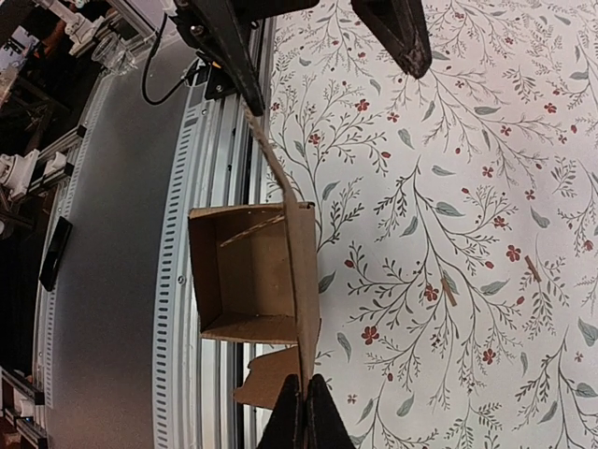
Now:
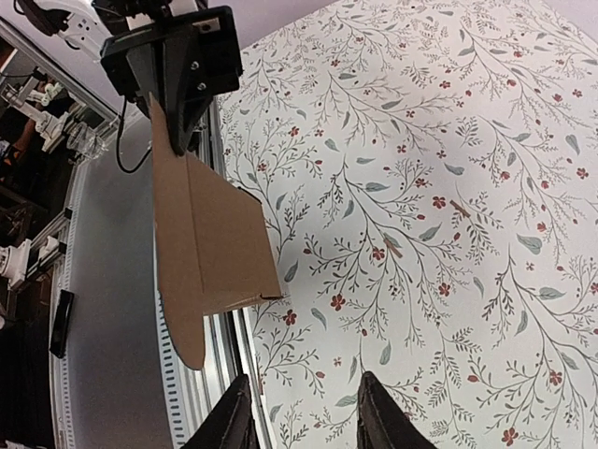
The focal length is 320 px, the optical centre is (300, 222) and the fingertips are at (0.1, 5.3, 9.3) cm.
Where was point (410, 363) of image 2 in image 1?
[428, 422]
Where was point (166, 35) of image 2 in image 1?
out of view
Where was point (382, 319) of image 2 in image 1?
[414, 369]
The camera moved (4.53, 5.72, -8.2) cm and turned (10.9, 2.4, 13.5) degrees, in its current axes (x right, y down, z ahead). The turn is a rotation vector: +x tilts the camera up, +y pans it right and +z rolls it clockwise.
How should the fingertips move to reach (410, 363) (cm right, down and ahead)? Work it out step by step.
Match in image 1: (428, 422)
Lens distortion: too large to triangulate
Estimated depth ≈ 30.2 cm
Right of the camera ≈ 11.7 cm
Down from the camera ≈ 14.9 cm
Offset = (right, down, depth) − fingertips = (11.7, 14.9, 30.2) − (0.1, 5.3, 9.3) = (11.6, 9.6, 20.9) cm
If I closed now, would that point be between the fingertips? no
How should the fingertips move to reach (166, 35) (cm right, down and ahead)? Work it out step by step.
Match in image 1: out of view, so can't triangulate
Estimated depth ≈ 17.3 cm
Right of the camera ≈ -8.8 cm
Down from the camera ≈ -12.4 cm
Offset = (right, down, depth) − fingertips = (-8.8, -12.4, 17.3) − (0.1, 5.3, 9.3) = (-8.9, -17.7, 8.0) cm
If I closed now, would that point be between the fingertips? no
